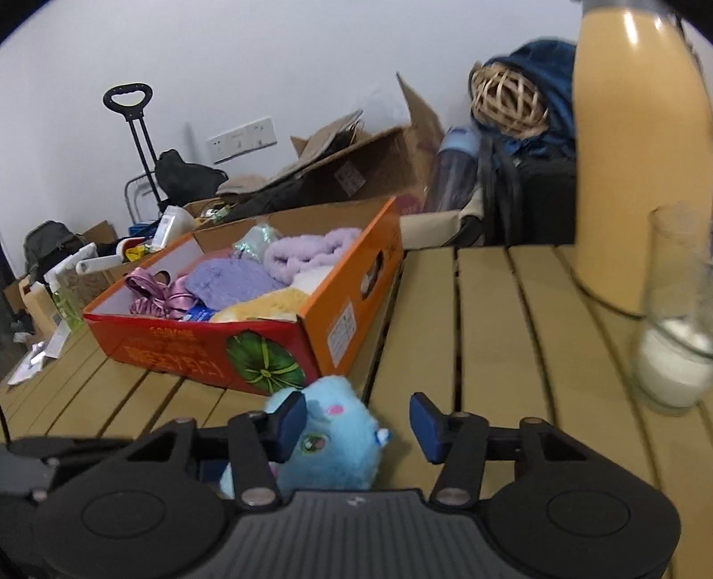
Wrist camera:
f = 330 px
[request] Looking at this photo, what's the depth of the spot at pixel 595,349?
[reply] 190 millimeters
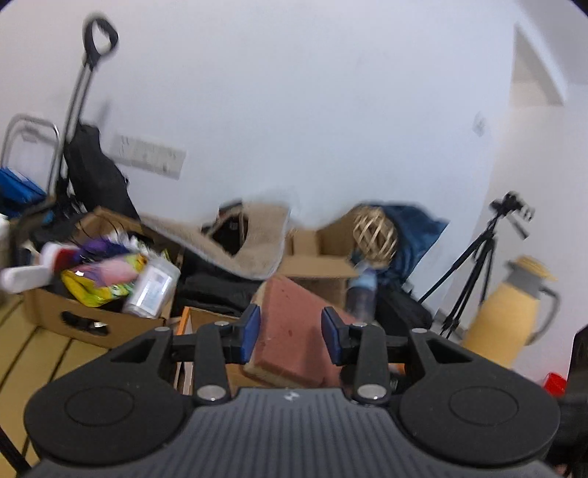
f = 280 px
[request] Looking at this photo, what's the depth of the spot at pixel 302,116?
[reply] 825 millimeters
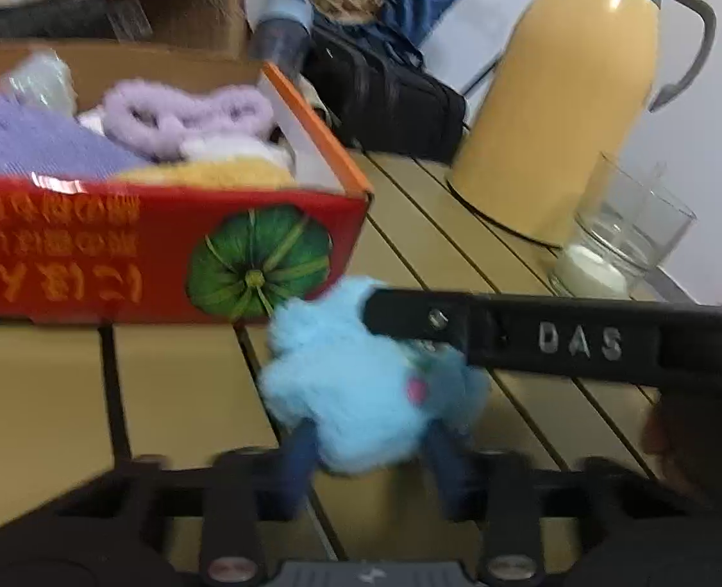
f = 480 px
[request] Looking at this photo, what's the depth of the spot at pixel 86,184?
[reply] 138 millimeters
